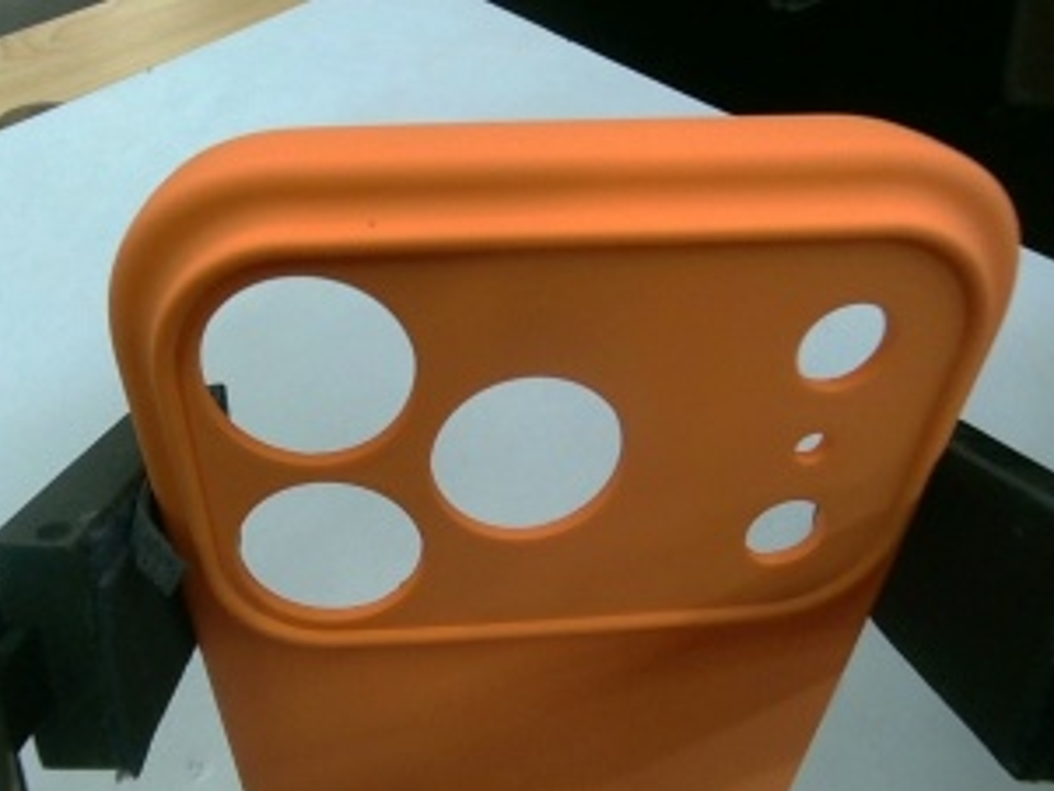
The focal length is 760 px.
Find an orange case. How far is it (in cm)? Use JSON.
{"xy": [576, 691], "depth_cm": 8.1}
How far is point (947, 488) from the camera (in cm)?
7.2
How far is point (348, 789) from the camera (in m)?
0.09
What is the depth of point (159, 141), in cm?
32.9
